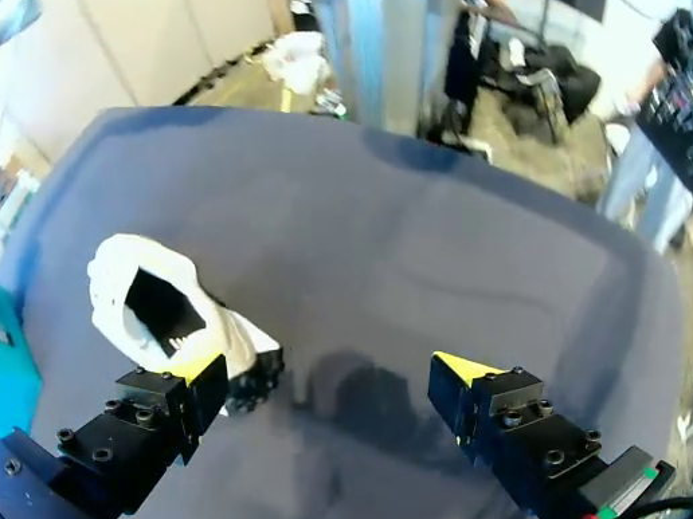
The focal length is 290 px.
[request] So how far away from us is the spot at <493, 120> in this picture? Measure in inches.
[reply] 61
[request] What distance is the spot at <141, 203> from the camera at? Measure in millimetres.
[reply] 376
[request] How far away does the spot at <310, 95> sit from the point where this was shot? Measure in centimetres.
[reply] 175
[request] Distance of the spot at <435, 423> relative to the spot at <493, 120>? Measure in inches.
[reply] 77
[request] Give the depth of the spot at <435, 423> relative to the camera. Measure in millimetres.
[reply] 226
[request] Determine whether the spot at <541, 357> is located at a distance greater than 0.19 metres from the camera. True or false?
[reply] True
